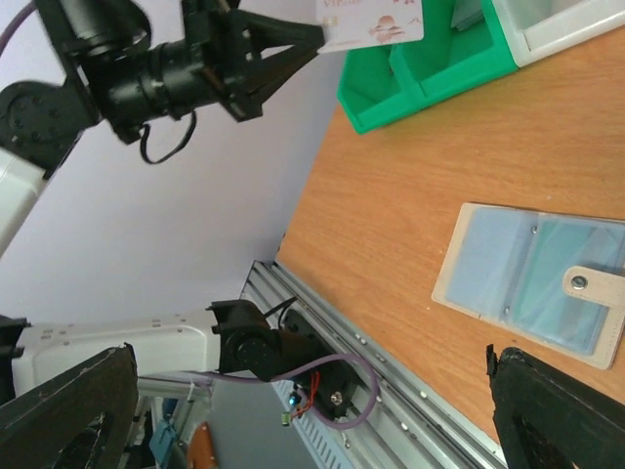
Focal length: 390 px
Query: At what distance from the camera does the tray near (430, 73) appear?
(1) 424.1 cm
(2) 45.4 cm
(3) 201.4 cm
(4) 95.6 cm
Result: (2)
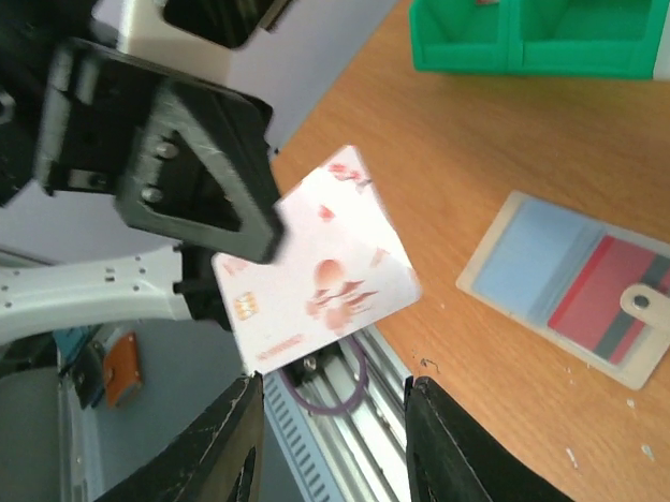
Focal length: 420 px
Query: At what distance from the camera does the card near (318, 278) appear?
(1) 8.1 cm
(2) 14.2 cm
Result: (2)
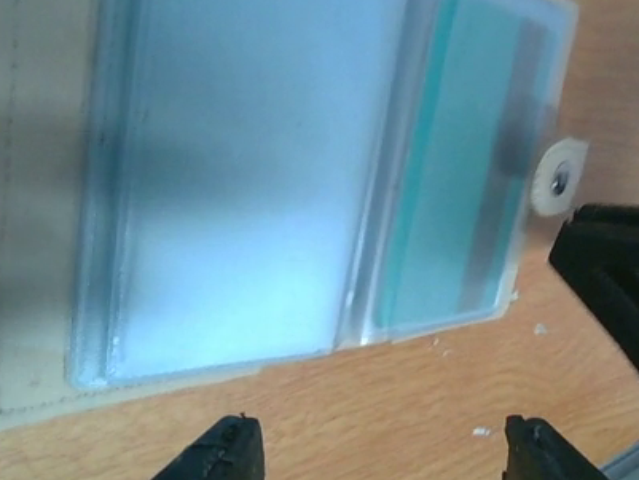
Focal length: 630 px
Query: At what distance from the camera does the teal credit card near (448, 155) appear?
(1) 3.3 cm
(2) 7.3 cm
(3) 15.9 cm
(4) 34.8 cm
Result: (3)
